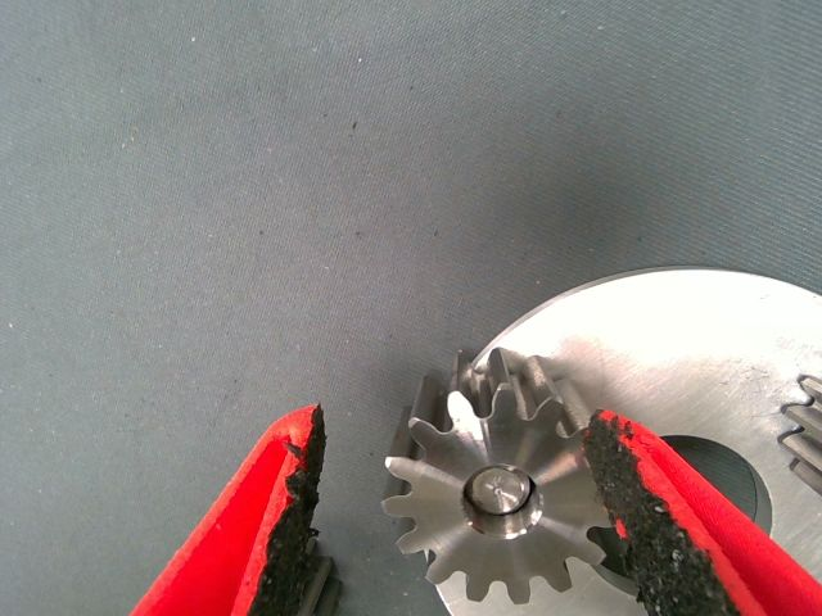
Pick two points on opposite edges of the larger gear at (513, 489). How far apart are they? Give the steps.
Actual span ~ 3.5 cm
Edges: (415, 522), (586, 465)
Span in the image = sqrt((586 - 415)**2 + (522 - 465)**2) = 180 px
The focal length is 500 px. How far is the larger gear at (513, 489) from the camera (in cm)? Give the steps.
Depth = focal length * actual span / span in the image = 500 * 3.5 / 180 = 9.7 cm
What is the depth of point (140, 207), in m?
0.122
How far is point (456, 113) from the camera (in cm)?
10.3
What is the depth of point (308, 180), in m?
0.116
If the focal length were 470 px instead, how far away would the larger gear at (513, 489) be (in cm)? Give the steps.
Depth = focal length * actual span / span in the image = 470 * 3.5 / 180 = 9.1 cm
